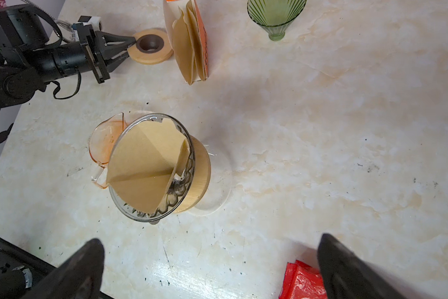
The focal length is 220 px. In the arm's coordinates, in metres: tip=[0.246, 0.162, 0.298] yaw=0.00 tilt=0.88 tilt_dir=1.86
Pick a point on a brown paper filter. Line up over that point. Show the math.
Brown paper filter: pixel (148, 164)
Spot straight below the gripper: (264, 221)
Gap right in the picture ≈ -0.126 m
Gap up in the picture ≈ 0.067 m
Picture right, in the arm's axes = (cos(yaw), sin(yaw)) = (cos(0.00), sin(0.00)) = (1.000, 0.000)
Picture up, in the arm's axes = (-sin(yaw), cos(yaw)) = (0.000, 1.000)
Move = gap right × picture right + gap up × picture up = -0.126 × (1.000, 0.000) + 0.067 × (0.000, 1.000) = (-0.126, 0.067) m
New position = tip + move = (0.246, 0.162) + (-0.126, 0.067) = (0.120, 0.229) m
Length of the move = √((-0.126)² + 0.067²) = 0.143 m
Lined up already (within 0.02 m)? 0.143 ≥ 0.02, so no
